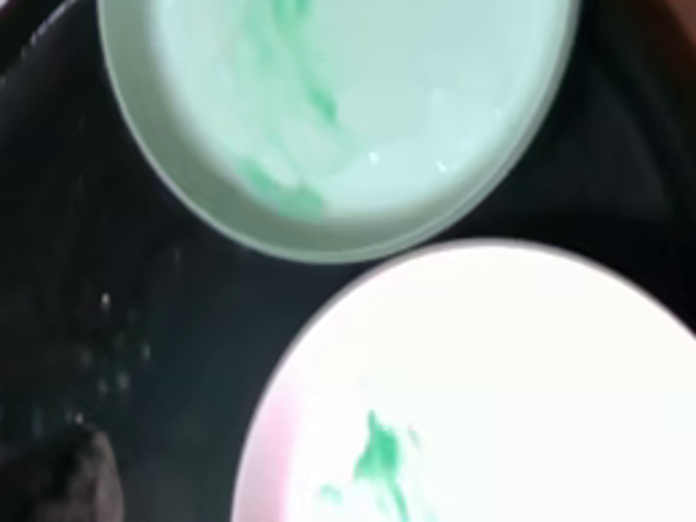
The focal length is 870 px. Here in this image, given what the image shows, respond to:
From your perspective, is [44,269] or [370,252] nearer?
[370,252]

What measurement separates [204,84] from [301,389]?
0.120 metres

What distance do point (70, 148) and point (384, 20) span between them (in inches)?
6.31

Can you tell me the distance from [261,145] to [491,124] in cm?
9.2

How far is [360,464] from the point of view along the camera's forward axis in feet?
1.017

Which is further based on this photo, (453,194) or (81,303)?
(81,303)

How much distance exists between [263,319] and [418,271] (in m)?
0.076

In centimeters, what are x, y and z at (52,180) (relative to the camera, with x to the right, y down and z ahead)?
(-12.4, -3.5, 39.2)

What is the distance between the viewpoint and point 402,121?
29.9cm

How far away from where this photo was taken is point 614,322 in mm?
247

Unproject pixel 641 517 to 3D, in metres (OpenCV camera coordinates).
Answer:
(0.087, 0.077, 0.255)

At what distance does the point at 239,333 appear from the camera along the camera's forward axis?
34.3cm

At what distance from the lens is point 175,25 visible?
34.1cm

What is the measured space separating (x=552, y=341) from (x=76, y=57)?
243 mm

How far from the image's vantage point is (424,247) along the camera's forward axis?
284 mm

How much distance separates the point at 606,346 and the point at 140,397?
19.5 cm

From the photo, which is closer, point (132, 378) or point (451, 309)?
point (451, 309)

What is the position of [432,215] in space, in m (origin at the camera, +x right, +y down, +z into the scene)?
(0.029, -0.015, 0.291)

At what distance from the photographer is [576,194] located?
27.8 centimetres

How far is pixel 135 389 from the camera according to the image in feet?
1.202

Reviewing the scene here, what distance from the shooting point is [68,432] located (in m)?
0.383
